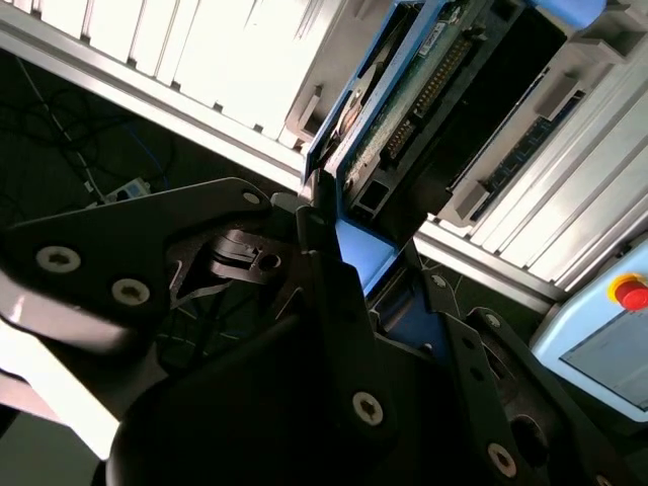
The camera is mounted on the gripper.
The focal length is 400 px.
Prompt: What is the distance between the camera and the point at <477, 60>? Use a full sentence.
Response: The point at <477, 60> sits 10.6 centimeters from the camera.

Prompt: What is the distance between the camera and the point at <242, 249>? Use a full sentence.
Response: The point at <242, 249> sits 10.7 centimeters from the camera.

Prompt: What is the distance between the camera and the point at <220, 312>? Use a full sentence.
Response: The point at <220, 312> sits 150.5 centimeters from the camera.

